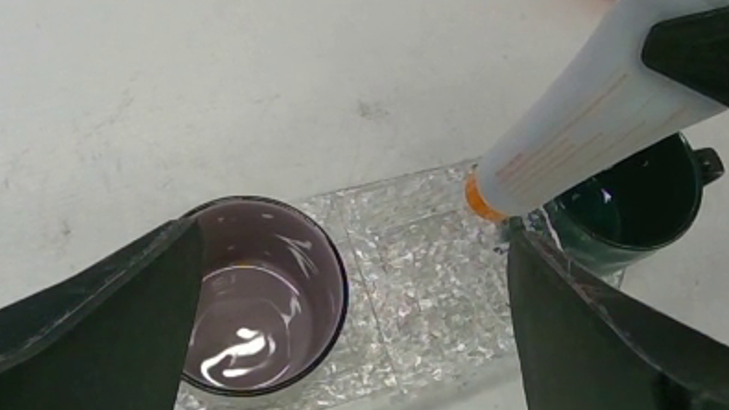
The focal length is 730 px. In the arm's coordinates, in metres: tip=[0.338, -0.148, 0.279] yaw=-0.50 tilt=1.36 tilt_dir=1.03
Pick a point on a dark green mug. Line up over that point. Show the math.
Dark green mug: at (630, 209)
Where the gripper would land: (288, 387)
Offset right in the picture ~ 0.202 m
Offset up in the picture ~ 0.122 m
Picture right, in the arm's axes = (cos(yaw), sin(yaw)) = (cos(-0.50), sin(-0.50)) = (0.878, -0.479)
Picture up, in the arm's axes = (-sin(yaw), cos(yaw)) = (0.479, 0.878)
Move = offset right * picture right + offset up * picture up = 0.202 * (0.878, -0.479) + 0.122 * (0.479, 0.878) = (0.236, 0.010) m
Goal = tip + move = (0.338, -0.148) + (0.236, 0.010) = (0.574, -0.138) m
Length of the move = sqrt(0.236**2 + 0.010**2) = 0.236 m
Lined up already (within 0.02 m)? 0.236 >= 0.02, so no
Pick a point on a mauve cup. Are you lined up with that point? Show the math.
Mauve cup: at (261, 298)
Where the gripper would land: (288, 387)
Offset right in the picture ~ -0.013 m
Offset up in the picture ~ 0.058 m
Picture right, in the arm's axes = (cos(yaw), sin(yaw)) = (cos(-0.50), sin(-0.50)) = (0.878, -0.479)
Picture up, in the arm's axes = (-sin(yaw), cos(yaw)) = (0.479, 0.878)
Move = offset right * picture right + offset up * picture up = -0.013 * (0.878, -0.479) + 0.058 * (0.479, 0.878) = (0.016, 0.057) m
Goal = tip + move = (0.338, -0.148) + (0.016, 0.057) = (0.354, -0.091) m
Length of the move = sqrt(0.016**2 + 0.057**2) = 0.059 m
Lined up (within 0.02 m)? 0.059 >= 0.02, so no
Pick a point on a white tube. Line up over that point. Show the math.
White tube: at (593, 104)
Where the gripper would land: (288, 387)
Offset right in the picture ~ 0.080 m
Offset up in the picture ~ 0.066 m
Picture right, in the arm's axes = (cos(yaw), sin(yaw)) = (cos(-0.50), sin(-0.50)) = (0.878, -0.479)
Picture up, in the arm's axes = (-sin(yaw), cos(yaw)) = (0.479, 0.878)
Move = offset right * picture right + offset up * picture up = 0.080 * (0.878, -0.479) + 0.066 * (0.479, 0.878) = (0.102, 0.020) m
Goal = tip + move = (0.338, -0.148) + (0.102, 0.020) = (0.440, -0.128) m
Length of the move = sqrt(0.102**2 + 0.020**2) = 0.104 m
Lined up already (within 0.02 m)? 0.104 >= 0.02, so no
